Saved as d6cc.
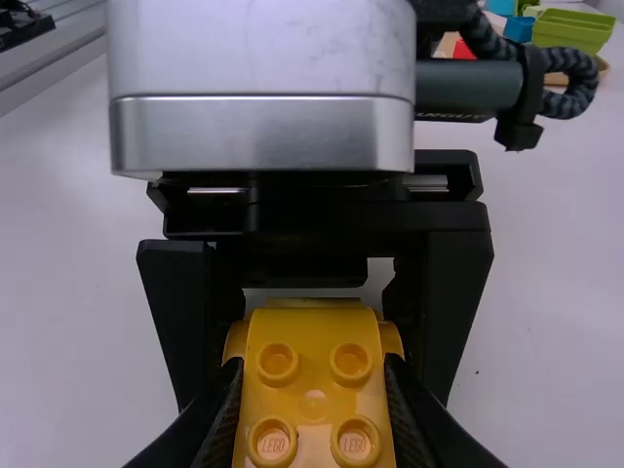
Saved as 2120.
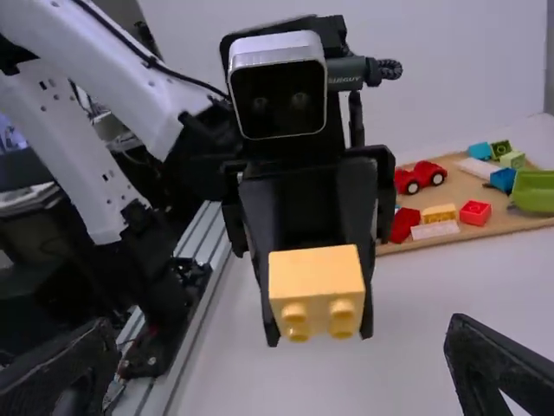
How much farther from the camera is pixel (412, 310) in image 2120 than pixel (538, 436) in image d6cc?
28.9 cm
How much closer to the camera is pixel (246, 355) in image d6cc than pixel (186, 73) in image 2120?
71.5 cm
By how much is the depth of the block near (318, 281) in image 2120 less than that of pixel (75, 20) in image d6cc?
27.7 cm
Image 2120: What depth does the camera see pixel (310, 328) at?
12.0 cm
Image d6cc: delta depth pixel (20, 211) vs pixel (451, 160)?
9.3 cm
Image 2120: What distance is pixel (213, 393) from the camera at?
40.5 cm
